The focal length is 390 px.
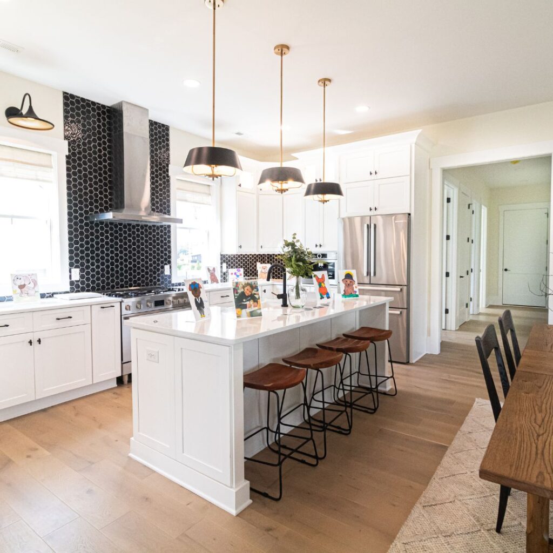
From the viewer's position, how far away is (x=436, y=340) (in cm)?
507

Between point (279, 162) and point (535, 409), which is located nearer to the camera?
point (535, 409)

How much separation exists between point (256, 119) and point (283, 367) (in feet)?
11.3

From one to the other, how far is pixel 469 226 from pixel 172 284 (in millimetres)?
5564

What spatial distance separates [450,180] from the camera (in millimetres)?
5977

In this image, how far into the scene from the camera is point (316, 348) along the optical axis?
3143 millimetres

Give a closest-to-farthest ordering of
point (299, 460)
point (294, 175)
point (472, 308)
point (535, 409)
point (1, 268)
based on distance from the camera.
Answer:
point (535, 409), point (299, 460), point (294, 175), point (1, 268), point (472, 308)

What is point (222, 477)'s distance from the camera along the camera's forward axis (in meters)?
2.04

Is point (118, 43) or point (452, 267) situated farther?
point (452, 267)

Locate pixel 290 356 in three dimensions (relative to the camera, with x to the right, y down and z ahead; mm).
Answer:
(102, 572, 2766)

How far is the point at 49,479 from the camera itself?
229 centimetres

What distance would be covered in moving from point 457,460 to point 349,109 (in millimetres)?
3677

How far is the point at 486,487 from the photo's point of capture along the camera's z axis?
218 cm

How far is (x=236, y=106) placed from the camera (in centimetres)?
438

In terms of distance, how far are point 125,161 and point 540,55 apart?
4030mm

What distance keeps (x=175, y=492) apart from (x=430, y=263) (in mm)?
4158

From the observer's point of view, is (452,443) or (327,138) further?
(327,138)

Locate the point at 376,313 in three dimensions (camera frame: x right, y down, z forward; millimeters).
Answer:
(972, 361, 3787)

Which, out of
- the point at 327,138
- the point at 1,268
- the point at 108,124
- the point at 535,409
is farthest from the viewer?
the point at 327,138

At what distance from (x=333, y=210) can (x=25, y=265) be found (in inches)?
146

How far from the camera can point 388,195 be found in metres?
4.71

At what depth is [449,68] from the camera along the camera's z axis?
3.43 metres

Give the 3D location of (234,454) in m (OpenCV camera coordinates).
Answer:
(-0.22, 0.92, 2.00)
